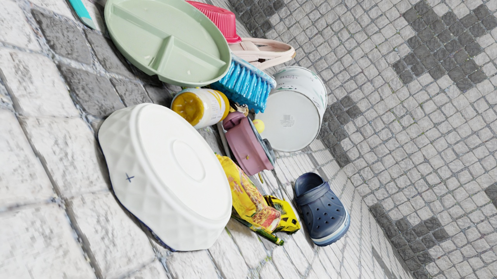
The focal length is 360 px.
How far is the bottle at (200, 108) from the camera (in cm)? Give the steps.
Opposite edges: (170, 108), (229, 108)
Actual span across the line of sight ~ 10.7 cm
Apparent span = 229 - 170 = 59 px
Distance = focal length * actual span / apparent span = 360 * 10.7 / 59 = 65.3 cm
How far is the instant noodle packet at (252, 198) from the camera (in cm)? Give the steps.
Opposite edges: (216, 154), (277, 225)
Actual span across the line of sight ~ 14.8 cm
Apparent span = sqrt((277 - 216)**2 + (225 - 154)**2) = 94 px
Distance = focal length * actual span / apparent span = 360 * 14.8 / 94 = 56.7 cm
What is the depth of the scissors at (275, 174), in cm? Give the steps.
Opposite edges: (266, 138), (284, 200)
Actual span across the line of sight ~ 14.6 cm
Apparent span = sqrt((284 - 266)**2 + (200 - 138)**2) = 65 px
Distance = focal length * actual span / apparent span = 360 * 14.6 / 65 = 80.9 cm
